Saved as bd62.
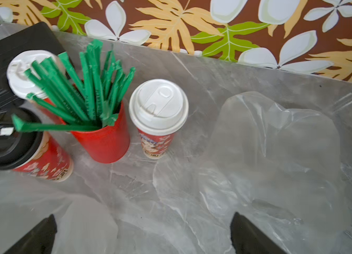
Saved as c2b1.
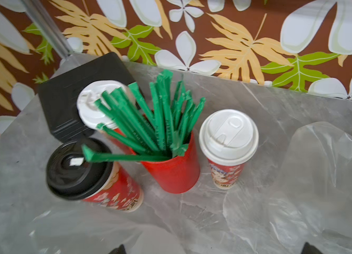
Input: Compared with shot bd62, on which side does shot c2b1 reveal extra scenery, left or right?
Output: Left.
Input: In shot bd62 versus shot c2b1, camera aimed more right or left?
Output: Right.
